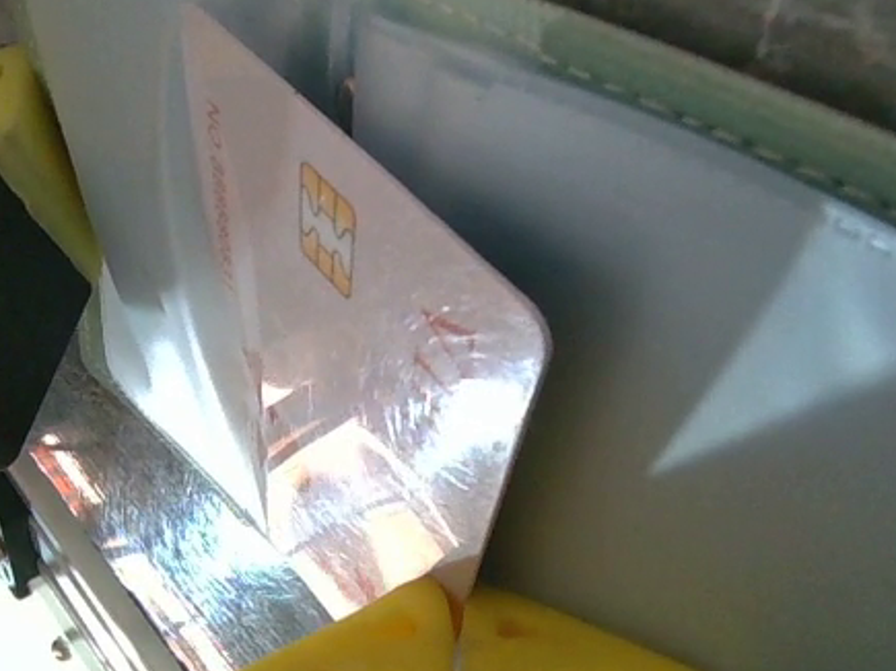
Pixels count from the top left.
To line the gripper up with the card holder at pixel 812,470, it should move 26 millimeters to the right and 36 millimeters up.
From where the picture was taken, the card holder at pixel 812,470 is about 60 millimeters away.
